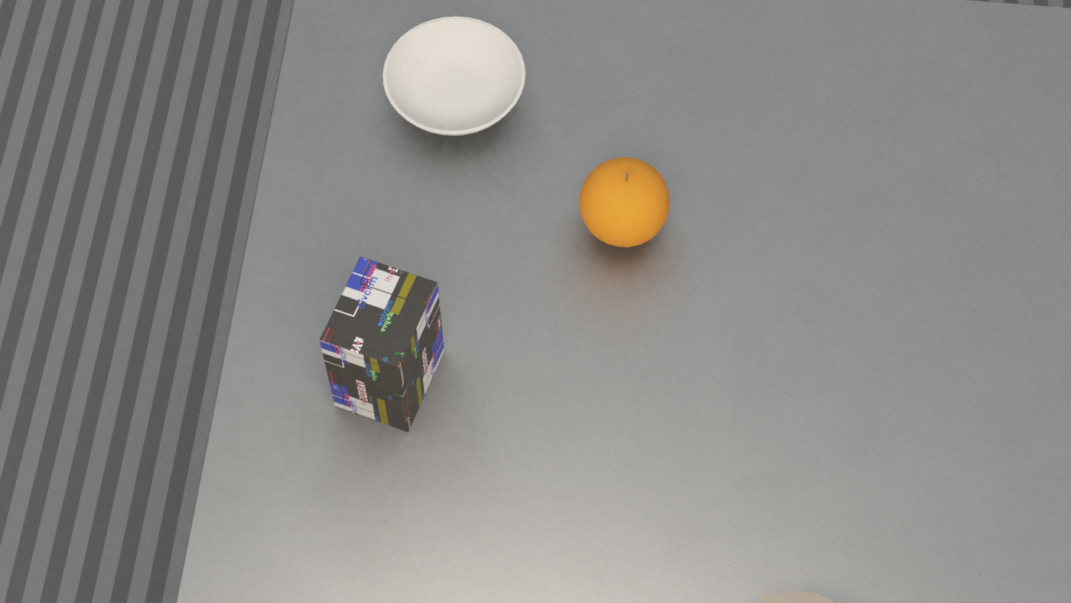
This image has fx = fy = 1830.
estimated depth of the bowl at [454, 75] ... 1.6 m
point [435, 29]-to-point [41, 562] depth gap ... 0.5 m
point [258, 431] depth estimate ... 1.4 m
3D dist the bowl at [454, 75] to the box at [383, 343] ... 0.3 m
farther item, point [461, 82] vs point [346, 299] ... point [461, 82]
